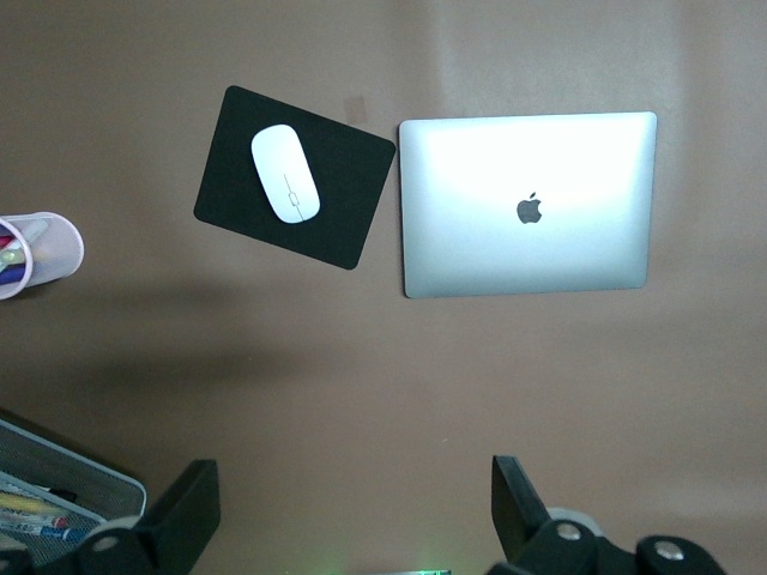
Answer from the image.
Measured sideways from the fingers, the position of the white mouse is 10.8 cm to the left.
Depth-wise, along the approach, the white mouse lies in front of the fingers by 37.9 cm.
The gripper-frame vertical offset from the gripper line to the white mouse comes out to 16.8 cm up.
